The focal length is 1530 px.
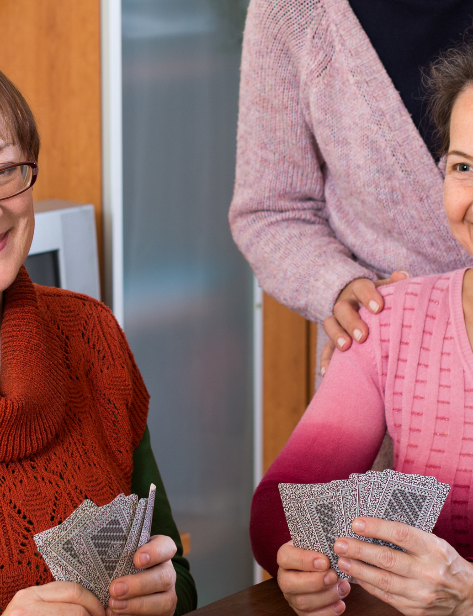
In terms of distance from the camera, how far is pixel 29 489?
1.77 m

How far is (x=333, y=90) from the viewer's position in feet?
7.97

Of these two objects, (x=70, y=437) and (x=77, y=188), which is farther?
(x=77, y=188)

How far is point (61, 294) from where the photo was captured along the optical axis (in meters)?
2.04

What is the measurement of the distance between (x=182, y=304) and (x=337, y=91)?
126 cm

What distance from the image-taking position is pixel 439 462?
1.99m

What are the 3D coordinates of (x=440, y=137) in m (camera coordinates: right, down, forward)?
(0.29, -0.24, 2.16)

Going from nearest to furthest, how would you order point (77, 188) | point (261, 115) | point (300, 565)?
point (300, 565) < point (261, 115) < point (77, 188)

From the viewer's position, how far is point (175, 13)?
3474 millimetres

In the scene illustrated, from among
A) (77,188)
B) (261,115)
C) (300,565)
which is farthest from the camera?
(77,188)

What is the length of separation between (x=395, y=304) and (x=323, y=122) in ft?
1.49

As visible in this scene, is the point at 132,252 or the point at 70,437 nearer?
the point at 70,437

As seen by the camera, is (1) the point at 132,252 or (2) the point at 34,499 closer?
(2) the point at 34,499

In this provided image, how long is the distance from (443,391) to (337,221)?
0.56 metres

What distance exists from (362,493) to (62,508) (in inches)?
14.3

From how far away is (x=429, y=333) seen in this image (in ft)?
6.75

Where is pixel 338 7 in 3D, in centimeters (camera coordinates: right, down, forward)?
(16, -47, 241)

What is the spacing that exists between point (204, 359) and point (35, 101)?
0.74 m

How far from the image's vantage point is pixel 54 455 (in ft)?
5.97

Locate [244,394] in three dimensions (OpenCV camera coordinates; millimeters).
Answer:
(20, 216, 3775)

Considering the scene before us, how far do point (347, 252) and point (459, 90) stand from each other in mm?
500

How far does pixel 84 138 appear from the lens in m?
3.39

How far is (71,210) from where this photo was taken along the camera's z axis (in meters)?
3.24
